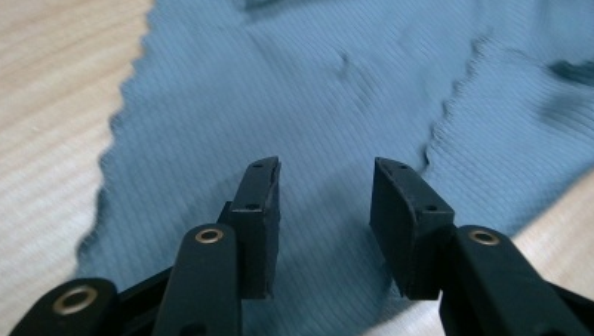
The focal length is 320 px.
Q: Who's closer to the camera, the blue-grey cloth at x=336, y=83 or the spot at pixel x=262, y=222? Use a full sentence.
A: Between the blue-grey cloth at x=336, y=83 and the spot at pixel x=262, y=222, the one closer to the camera is the spot at pixel x=262, y=222.
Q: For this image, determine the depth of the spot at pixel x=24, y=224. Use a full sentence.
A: Measured from the camera, the spot at pixel x=24, y=224 is 0.100 m away.
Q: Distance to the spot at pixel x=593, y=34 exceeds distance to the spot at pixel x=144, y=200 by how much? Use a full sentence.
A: The extra depth of the spot at pixel x=593, y=34 over the spot at pixel x=144, y=200 is 0.063 m.
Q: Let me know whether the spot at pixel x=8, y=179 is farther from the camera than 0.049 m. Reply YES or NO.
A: YES
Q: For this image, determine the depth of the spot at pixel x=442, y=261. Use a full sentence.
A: The range from the camera to the spot at pixel x=442, y=261 is 0.073 m.
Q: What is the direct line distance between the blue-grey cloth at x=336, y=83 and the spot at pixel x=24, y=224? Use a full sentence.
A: The Euclidean distance from the blue-grey cloth at x=336, y=83 to the spot at pixel x=24, y=224 measures 0.122 m.
